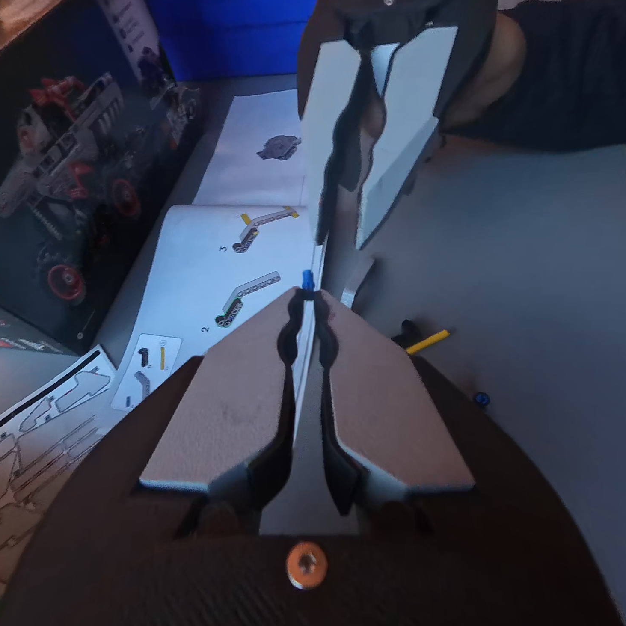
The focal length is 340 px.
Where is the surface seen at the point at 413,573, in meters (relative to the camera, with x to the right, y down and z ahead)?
(0.014, 0.037, 0.048)

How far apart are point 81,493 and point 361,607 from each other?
5.2cm

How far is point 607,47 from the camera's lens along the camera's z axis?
23.5 centimetres

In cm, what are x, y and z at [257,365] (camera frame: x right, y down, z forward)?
(-1.5, 1.5, 9.2)

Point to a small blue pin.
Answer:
(307, 279)

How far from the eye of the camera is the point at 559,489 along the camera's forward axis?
167 millimetres

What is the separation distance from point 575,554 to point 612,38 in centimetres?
32.0

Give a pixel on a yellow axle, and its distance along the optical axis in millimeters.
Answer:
[428, 340], 213 millimeters

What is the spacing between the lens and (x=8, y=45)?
0.186m

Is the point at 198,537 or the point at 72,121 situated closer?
the point at 198,537

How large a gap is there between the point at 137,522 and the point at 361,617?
39mm

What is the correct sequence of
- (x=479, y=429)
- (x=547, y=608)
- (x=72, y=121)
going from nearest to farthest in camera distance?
(x=547, y=608) < (x=479, y=429) < (x=72, y=121)

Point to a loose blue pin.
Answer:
[481, 399]

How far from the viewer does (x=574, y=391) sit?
0.191 m

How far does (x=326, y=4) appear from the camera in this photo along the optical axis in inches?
7.31

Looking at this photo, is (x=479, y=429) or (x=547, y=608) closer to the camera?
(x=547, y=608)

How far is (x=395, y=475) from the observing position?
0.065 metres

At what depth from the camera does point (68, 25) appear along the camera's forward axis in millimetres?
219

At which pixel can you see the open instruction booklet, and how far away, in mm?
(211, 270), 252 mm

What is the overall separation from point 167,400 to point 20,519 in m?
0.198

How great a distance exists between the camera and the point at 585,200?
262 millimetres
